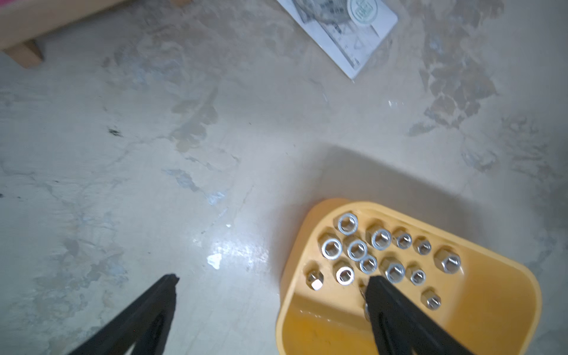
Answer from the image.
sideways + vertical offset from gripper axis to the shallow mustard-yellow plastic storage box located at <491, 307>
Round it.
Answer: It's 24cm right and 14cm down.
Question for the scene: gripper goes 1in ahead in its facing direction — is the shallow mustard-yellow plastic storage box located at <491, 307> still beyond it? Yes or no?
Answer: yes
